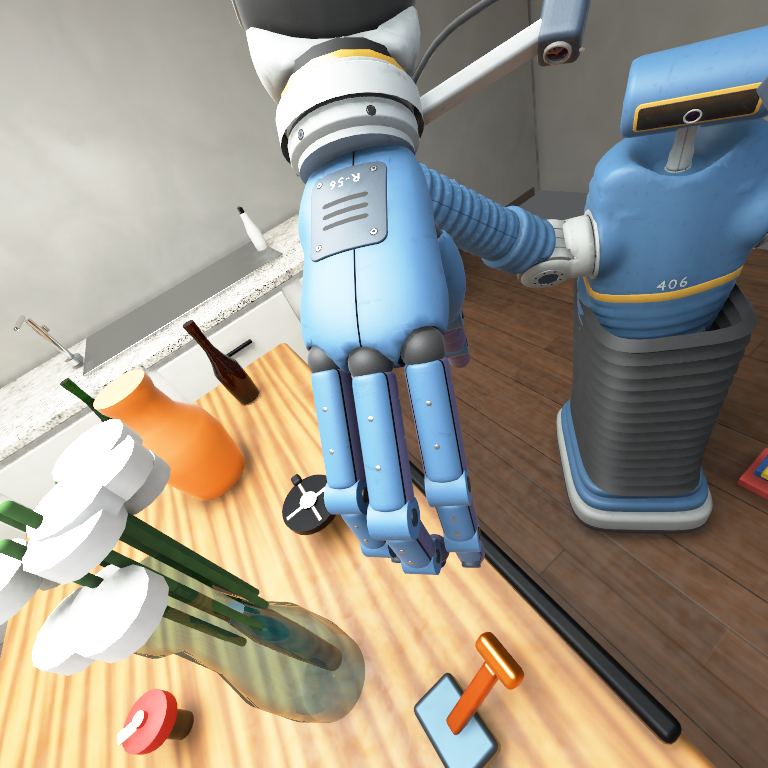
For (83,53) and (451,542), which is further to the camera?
(83,53)

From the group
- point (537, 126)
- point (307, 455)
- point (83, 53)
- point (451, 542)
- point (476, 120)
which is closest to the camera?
point (451, 542)

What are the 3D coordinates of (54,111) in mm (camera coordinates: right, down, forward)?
(-1492, -1234, 1688)

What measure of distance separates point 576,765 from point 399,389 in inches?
75.47

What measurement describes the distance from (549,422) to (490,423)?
0.906 ft

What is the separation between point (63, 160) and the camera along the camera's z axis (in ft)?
5.803

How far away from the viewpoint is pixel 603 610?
123.6 cm

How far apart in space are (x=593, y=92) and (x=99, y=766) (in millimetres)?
4037

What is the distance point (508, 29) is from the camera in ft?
8.859

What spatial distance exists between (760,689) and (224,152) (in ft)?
10.050

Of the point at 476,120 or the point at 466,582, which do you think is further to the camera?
the point at 476,120

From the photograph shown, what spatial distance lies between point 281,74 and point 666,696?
1.599 m

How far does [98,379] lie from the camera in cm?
165.1

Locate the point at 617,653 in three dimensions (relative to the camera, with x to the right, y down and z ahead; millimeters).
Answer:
(722, 833, 1153)

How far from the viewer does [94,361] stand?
5.834ft

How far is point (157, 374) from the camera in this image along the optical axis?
67.67 inches

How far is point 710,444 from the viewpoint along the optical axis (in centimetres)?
148.4

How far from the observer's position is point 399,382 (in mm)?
2351

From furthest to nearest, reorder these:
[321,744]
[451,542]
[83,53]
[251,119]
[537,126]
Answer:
[537,126] → [251,119] → [83,53] → [321,744] → [451,542]

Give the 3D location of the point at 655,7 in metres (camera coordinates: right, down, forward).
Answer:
(1.623, -2.251, 2.229)

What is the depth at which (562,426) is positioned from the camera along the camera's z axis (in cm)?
155.6

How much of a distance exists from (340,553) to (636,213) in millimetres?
898

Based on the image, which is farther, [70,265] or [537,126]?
[537,126]
